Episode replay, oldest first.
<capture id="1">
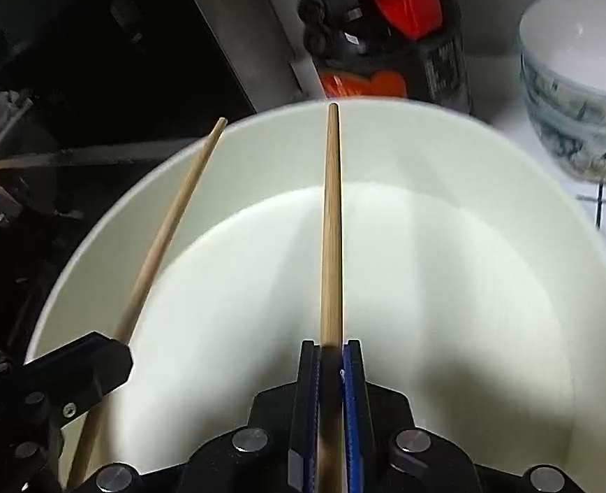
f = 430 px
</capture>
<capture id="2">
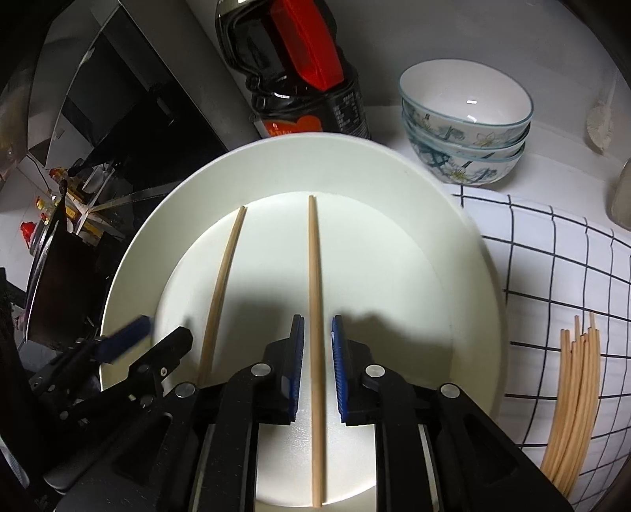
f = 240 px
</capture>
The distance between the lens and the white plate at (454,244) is 111 millimeters.
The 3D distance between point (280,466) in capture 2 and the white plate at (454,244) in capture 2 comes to 175 millimeters.
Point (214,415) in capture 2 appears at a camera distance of 65 millimeters.
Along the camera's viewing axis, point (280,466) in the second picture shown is 122 millimeters out.
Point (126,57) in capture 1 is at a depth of 338 millimeters.
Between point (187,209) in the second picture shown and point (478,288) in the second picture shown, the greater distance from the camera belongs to point (187,209) in the second picture shown.
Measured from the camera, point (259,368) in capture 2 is 79 millimeters away.
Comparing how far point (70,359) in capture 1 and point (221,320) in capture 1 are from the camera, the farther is point (221,320) in capture 1.
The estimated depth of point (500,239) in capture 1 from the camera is 206 millimeters.
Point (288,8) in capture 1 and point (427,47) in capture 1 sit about 174 millimeters from each other.
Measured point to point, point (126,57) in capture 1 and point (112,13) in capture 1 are 49 millimeters apart.
